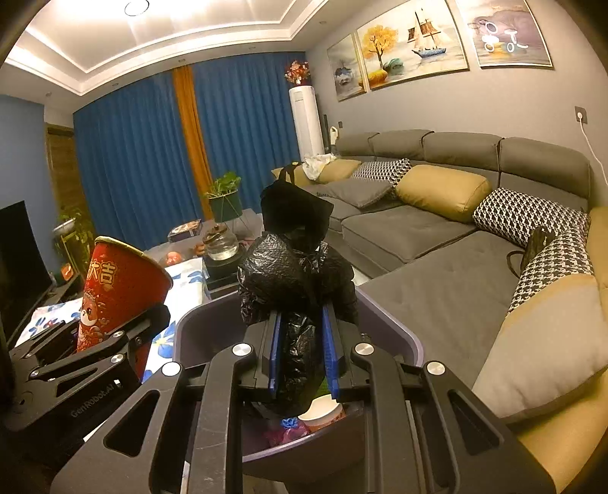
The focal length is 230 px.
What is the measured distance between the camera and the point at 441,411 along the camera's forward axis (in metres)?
0.044

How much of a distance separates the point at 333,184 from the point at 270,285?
1.863 m

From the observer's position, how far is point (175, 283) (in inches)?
18.66

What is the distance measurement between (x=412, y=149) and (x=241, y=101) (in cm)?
234.4

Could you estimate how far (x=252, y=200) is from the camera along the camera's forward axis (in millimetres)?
3232

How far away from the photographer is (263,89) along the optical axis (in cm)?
269.1

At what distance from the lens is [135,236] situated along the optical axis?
8.838 feet

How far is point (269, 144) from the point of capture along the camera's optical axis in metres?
3.033

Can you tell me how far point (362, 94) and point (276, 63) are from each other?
1.505 meters

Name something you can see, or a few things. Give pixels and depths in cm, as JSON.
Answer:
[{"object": "white cup", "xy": [321, 416], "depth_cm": 25.9}, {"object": "grey bin", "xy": [388, 323], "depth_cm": 20.4}, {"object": "crumpled black bag", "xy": [296, 274], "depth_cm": 10.5}]

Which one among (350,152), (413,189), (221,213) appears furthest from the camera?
(350,152)

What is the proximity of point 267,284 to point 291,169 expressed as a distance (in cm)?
262.3

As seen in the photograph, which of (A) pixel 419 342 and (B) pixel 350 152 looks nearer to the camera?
(A) pixel 419 342

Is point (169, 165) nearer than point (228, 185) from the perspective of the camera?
No

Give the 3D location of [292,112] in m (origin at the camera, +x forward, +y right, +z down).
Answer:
(2.973, -0.145, -1.960)

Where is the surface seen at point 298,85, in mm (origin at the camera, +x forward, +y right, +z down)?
(2646, -54, -2227)

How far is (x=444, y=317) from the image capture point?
21.09 inches

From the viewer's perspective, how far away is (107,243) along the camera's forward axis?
0.108 m
